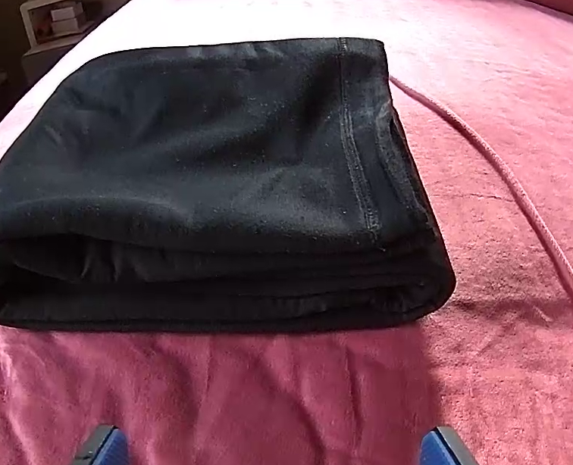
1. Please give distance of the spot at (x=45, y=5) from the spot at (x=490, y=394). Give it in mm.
1895
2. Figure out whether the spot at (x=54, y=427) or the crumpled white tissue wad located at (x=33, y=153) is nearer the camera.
crumpled white tissue wad not visible
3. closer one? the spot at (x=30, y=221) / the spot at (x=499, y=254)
spot at (x=30, y=221)
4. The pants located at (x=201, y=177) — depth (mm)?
262
